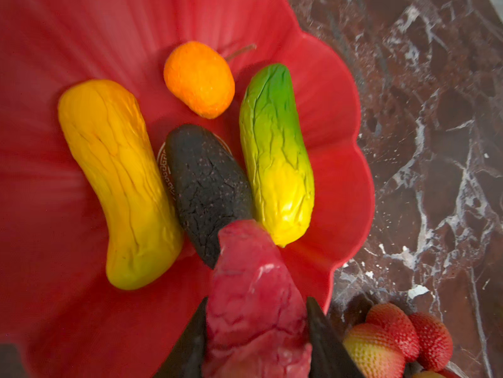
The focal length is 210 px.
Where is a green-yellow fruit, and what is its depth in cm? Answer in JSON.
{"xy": [277, 162], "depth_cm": 13.6}
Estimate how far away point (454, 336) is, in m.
0.22
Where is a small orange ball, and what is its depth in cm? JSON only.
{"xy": [197, 75], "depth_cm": 13.7}
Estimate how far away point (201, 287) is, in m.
0.15
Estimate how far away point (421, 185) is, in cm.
23.9
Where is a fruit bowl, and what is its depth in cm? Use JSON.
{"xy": [40, 300], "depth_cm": 10.4}
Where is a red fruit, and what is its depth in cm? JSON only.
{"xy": [373, 351], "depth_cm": 14.2}
